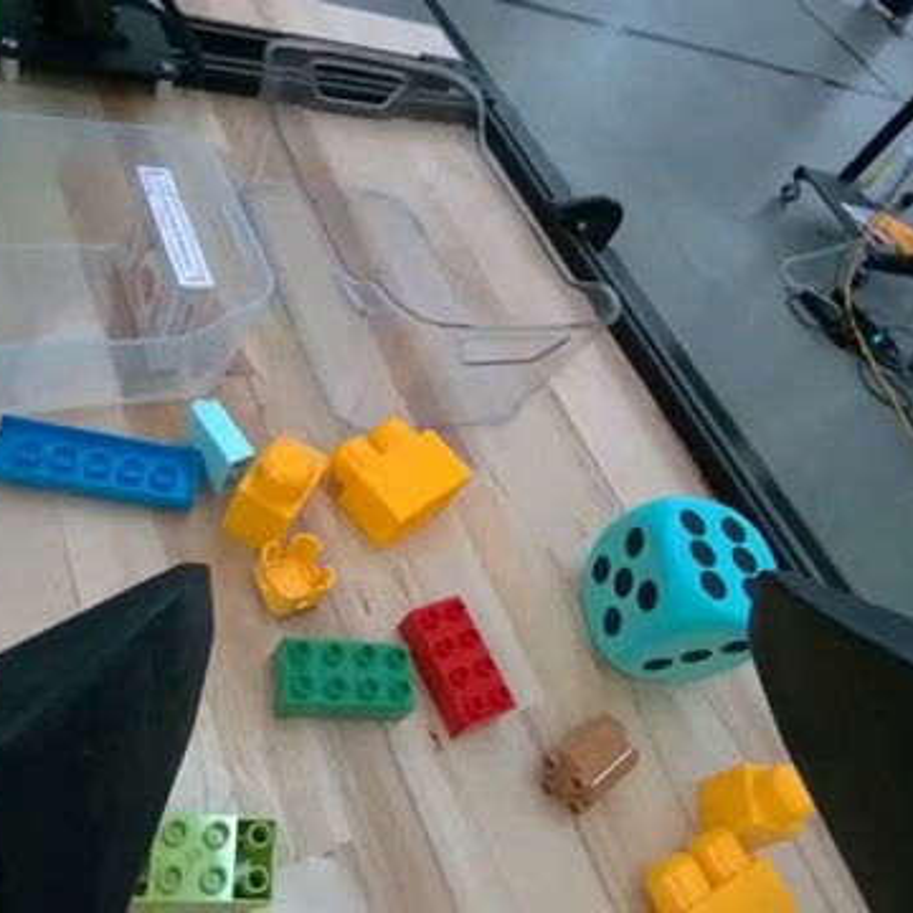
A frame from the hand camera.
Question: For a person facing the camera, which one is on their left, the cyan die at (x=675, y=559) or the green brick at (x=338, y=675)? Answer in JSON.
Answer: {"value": "the cyan die"}

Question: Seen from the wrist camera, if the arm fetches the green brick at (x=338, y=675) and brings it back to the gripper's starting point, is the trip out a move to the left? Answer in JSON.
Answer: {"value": "yes"}

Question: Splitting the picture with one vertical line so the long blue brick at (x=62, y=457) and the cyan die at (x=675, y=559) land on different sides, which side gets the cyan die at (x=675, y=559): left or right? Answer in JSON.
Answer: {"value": "right"}

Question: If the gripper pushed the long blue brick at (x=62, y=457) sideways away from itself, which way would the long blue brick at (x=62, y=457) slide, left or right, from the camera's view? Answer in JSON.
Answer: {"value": "left"}

